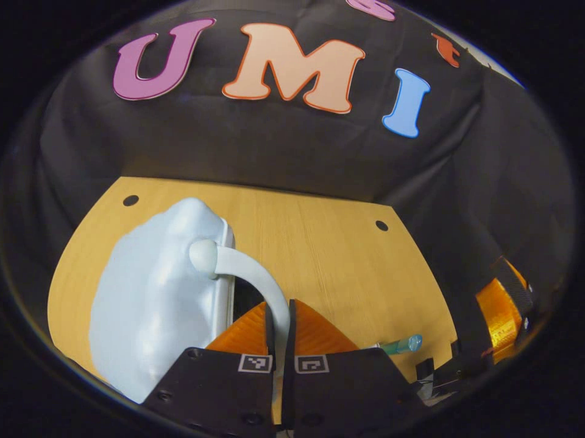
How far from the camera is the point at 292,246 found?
1.580 ft

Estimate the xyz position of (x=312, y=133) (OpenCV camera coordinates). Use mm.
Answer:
(56, -265, 485)

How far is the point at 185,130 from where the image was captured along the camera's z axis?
42.0 centimetres

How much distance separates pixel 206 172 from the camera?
21.53 inches

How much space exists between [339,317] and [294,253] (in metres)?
0.201

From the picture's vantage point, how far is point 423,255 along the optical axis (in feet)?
2.506

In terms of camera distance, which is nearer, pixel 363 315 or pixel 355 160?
pixel 363 315

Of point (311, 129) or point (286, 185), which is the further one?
point (286, 185)

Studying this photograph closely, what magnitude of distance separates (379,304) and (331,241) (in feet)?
0.760

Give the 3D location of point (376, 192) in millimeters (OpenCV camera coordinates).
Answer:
(323, -116, 692)

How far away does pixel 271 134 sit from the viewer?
1.550ft

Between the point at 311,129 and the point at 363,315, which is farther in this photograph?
the point at 311,129

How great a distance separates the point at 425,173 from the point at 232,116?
0.713 metres

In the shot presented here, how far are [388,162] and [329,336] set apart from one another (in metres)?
0.658

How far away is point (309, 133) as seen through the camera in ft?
1.592

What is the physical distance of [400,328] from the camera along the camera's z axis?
1.145 feet

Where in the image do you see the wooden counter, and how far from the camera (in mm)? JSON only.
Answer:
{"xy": [322, 255], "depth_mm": 480}

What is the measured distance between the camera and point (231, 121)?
1.398 ft
